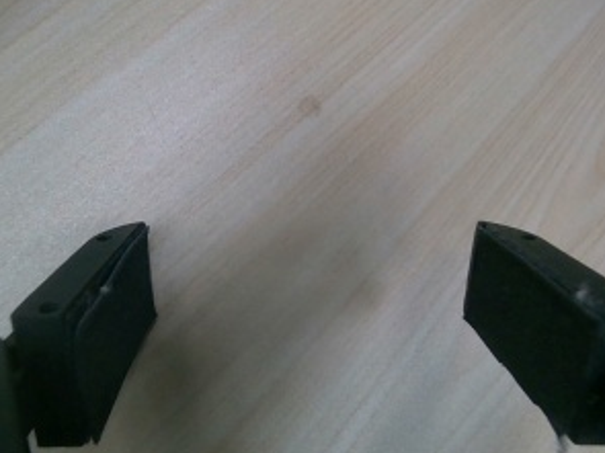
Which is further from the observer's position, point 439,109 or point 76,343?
point 439,109

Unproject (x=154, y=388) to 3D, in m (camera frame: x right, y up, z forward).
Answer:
(-0.034, -0.037, 0.100)

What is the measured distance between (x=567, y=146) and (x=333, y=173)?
82 mm

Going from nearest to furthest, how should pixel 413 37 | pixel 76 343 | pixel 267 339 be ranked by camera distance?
pixel 76 343
pixel 267 339
pixel 413 37

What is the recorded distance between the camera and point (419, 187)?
5.07 inches

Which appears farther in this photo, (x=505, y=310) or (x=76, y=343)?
(x=505, y=310)

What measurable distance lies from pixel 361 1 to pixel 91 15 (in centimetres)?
7.5

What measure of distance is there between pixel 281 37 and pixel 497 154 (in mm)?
73

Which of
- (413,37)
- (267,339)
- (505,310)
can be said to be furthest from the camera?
(413,37)

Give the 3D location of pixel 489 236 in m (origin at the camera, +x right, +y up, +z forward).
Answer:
(0.037, -0.002, 0.092)

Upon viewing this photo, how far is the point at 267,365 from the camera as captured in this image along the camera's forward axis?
0.109 metres

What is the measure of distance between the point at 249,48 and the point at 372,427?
4.08 inches

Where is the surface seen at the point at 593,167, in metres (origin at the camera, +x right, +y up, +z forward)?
(0.094, 0.019, 0.152)

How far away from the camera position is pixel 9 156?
0.310ft

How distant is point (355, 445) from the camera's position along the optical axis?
11.3 cm

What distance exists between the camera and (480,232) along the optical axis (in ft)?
0.310

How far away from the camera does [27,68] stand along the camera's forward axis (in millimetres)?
98

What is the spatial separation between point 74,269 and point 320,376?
0.221 feet

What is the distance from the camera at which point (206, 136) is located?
0.110m

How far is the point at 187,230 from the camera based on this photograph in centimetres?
10.6

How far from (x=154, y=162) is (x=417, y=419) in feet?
0.309

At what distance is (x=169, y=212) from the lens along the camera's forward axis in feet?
0.344

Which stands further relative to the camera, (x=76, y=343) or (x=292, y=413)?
(x=292, y=413)
